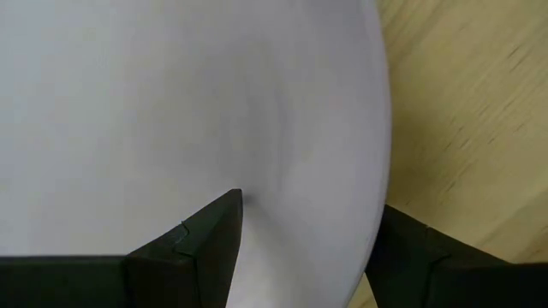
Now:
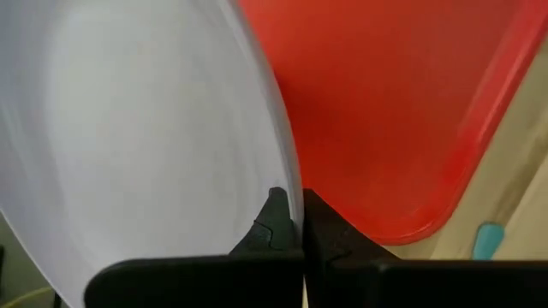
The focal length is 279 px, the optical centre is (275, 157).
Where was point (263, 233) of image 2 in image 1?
on the gripper
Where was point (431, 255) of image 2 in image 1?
out of view
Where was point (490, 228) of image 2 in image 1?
out of view
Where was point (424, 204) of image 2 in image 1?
out of view
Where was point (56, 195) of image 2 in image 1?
out of view
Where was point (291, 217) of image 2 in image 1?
on the gripper
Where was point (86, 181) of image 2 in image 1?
out of view
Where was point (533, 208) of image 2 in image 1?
out of view
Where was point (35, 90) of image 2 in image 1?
out of view
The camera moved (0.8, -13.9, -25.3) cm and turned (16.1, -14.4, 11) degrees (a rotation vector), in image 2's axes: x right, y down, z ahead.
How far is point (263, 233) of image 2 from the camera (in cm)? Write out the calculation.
Match in image 1: it moves with the camera, so can't triangulate
Depth ≈ 7.0 cm
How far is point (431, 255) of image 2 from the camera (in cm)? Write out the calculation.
Match in image 1: out of view, so can't triangulate
Depth ≈ 28.5 cm
